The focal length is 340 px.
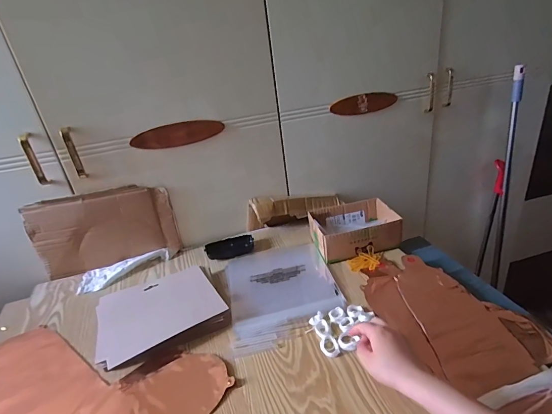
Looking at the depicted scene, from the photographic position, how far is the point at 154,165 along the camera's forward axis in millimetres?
774

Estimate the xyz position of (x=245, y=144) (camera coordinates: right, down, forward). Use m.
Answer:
(-0.071, -0.153, 0.832)

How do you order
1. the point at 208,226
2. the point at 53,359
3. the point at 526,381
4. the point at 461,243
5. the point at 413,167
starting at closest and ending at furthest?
the point at 526,381, the point at 53,359, the point at 208,226, the point at 413,167, the point at 461,243

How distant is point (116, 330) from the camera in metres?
0.596

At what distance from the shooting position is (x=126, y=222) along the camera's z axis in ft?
2.626

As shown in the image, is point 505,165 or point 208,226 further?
point 505,165

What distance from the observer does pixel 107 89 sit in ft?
2.299

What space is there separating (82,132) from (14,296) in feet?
2.266

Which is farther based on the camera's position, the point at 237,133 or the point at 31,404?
the point at 237,133

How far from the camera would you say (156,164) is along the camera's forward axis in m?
0.775

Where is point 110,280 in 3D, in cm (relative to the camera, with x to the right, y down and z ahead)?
(-35.9, 16.2, 76.9)

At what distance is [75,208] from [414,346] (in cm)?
71.8

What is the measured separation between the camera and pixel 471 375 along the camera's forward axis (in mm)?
458

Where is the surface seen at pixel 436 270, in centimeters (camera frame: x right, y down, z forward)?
(31.9, 12.6, 63.9)

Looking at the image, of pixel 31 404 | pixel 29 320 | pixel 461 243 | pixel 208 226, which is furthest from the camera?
pixel 461 243

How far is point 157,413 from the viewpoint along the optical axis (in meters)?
0.473

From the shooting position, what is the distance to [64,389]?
0.541 meters

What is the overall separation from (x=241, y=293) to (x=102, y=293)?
0.987 ft

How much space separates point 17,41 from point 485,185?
1.308 metres

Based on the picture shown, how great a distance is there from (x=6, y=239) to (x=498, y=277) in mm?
1707

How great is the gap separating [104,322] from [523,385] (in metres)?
0.659

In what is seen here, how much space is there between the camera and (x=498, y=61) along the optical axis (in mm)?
955

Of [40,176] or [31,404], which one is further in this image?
[40,176]
